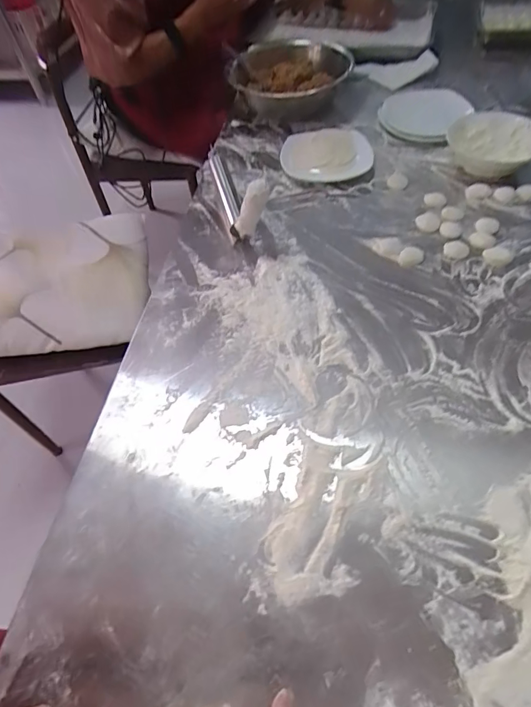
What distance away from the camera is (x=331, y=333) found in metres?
0.634

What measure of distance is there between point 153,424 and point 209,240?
15.10 inches

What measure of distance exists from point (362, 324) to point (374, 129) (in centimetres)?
57.5

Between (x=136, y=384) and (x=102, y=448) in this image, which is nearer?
(x=102, y=448)

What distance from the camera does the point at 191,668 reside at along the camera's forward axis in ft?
1.353

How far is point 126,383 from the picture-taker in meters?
0.613

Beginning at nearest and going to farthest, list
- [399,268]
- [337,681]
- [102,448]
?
[337,681] → [102,448] → [399,268]

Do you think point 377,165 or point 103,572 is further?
point 377,165

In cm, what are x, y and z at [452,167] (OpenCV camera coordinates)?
(37.1, -37.0, 84.5)

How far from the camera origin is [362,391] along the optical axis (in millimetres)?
573

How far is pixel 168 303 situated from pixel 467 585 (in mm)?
552

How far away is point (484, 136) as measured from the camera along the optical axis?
0.835m

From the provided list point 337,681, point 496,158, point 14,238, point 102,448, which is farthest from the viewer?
point 14,238

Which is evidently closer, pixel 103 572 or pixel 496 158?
pixel 103 572

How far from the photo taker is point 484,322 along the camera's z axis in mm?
623

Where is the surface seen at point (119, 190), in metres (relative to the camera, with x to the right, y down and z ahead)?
(-0.404, -0.453, 1.180)

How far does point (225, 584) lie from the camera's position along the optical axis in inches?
17.69

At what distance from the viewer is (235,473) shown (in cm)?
51.9

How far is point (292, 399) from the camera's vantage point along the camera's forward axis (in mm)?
579

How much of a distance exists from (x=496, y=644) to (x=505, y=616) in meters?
0.027

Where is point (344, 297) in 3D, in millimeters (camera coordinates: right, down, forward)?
(124, -89, 673)

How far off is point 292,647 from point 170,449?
25.7cm

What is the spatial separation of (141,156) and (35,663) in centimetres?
122.9
